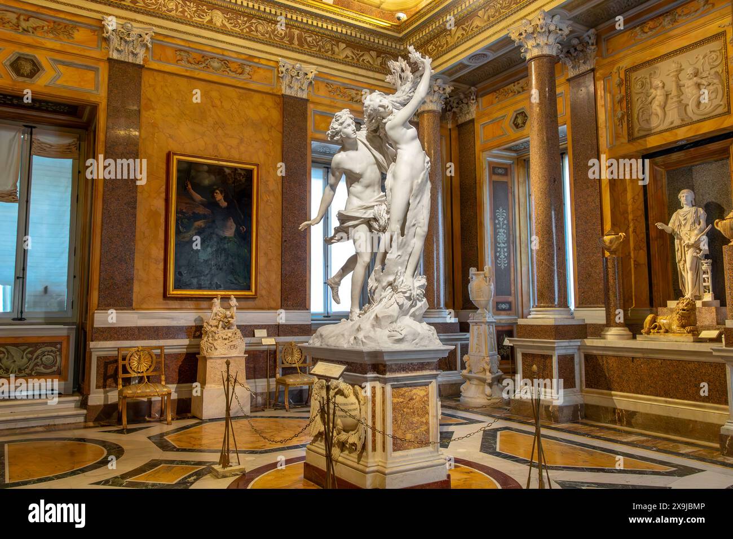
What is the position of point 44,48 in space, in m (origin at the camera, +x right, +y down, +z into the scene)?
(-4.51, -3.10, 7.57)

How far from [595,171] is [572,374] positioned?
3.34 meters

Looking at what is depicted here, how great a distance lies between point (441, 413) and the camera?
25.6 feet

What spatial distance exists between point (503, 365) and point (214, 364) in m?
5.81

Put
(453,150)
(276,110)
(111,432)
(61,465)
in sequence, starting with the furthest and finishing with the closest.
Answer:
(453,150) → (276,110) → (111,432) → (61,465)

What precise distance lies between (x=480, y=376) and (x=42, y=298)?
7.14 m

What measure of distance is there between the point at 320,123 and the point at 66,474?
698cm

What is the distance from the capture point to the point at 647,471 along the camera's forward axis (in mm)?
4805

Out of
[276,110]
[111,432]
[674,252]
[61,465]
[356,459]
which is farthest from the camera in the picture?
[276,110]

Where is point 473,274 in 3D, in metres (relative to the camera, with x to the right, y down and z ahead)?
(1.76, 0.09, 8.88)

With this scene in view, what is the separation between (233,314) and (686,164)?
22.9 feet

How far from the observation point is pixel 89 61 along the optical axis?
25.8ft

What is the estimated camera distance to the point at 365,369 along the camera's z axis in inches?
153

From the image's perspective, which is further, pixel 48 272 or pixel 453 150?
pixel 453 150

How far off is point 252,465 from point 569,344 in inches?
181

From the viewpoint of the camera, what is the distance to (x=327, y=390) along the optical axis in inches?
133

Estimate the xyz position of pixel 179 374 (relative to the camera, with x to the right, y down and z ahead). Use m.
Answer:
(-2.80, 1.56, 8.08)

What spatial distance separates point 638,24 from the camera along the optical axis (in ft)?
26.6

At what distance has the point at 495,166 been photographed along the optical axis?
35.8ft

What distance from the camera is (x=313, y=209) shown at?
11234 mm

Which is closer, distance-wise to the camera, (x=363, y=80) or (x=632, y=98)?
(x=632, y=98)

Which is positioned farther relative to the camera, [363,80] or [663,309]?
[363,80]

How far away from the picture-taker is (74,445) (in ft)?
19.8
